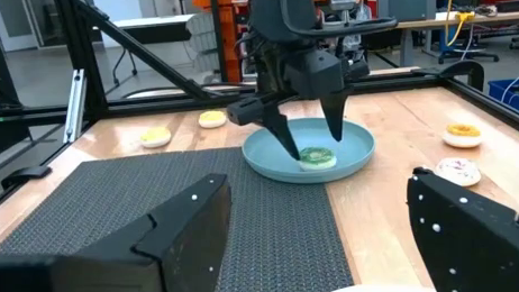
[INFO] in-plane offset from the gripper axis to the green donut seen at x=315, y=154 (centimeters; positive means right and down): [2.8, 15.7]
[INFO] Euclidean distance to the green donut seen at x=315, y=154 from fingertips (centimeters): 38.0
